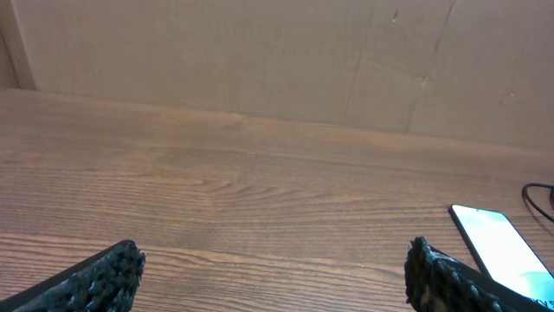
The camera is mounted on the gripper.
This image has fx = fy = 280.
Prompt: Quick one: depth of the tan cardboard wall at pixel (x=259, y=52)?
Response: 561 mm

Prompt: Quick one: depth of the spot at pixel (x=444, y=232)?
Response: 363 mm

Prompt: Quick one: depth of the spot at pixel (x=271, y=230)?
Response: 331 mm

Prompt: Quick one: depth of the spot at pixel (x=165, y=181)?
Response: 387 mm

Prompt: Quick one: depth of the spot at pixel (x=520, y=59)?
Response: 559 mm

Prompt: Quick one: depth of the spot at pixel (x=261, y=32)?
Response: 543 mm

